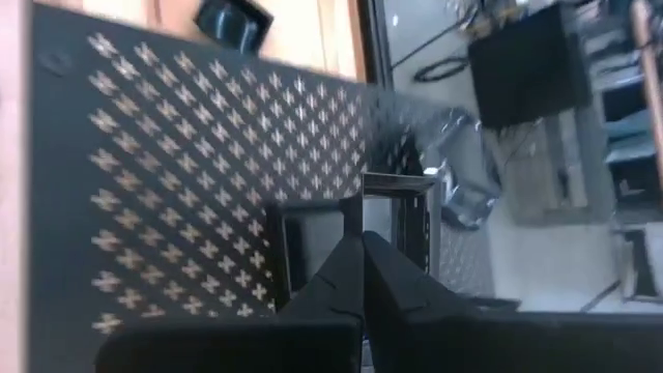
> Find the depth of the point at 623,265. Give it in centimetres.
roughly 288.3 centimetres
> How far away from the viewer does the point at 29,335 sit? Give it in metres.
roughly 0.113 metres
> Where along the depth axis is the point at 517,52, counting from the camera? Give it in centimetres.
roughly 194.9 centimetres
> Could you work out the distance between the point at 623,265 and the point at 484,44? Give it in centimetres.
roughly 236.2 centimetres
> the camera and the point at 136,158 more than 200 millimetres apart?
no
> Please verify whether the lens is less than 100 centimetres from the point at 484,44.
no
